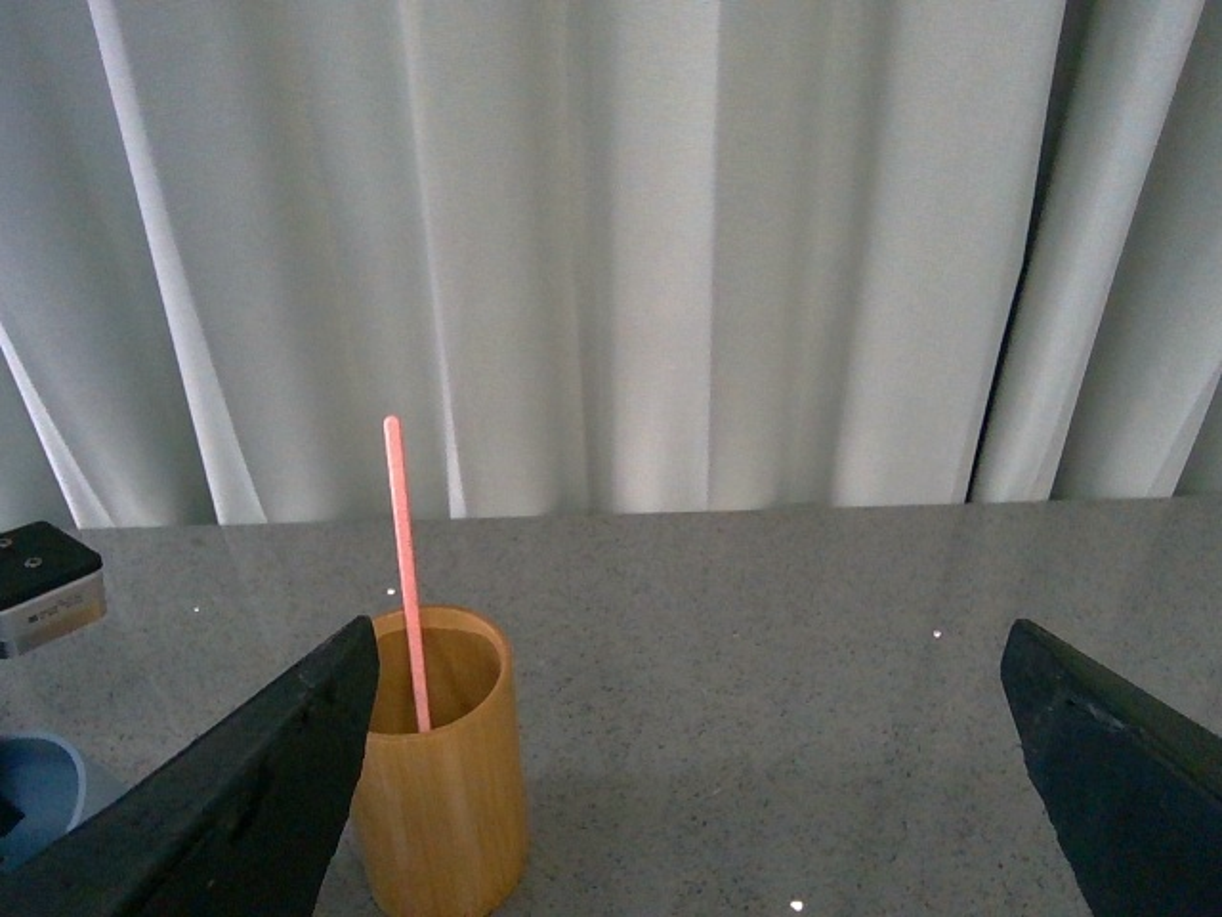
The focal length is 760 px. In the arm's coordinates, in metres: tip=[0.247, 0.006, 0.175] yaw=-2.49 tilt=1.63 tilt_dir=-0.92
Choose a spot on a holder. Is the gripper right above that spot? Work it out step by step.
Holder: at (442, 784)
Spot straight below the gripper: below the picture
Error right in the picture ≈ -0.082 m
Error up in the picture ≈ 0.135 m
Picture right, in the arm's axes = (cos(yaw), sin(yaw)) = (cos(-2.49), sin(-2.49)) = (-0.795, -0.606)
Picture up, in the arm's axes = (-sin(yaw), cos(yaw)) = (0.606, -0.795)
Move = error right · picture right + error up · picture up = -0.082 · (-0.795, -0.606) + 0.135 · (0.606, -0.795) = (0.147, -0.058) m
New position = tip + move = (0.247, 0.006) + (0.147, -0.058) = (0.394, -0.052) m
Distance to move = √(0.147² + (-0.058)²) = 0.158 m
Lined up (within 0.02 m)? 0.158 ≥ 0.02, so no
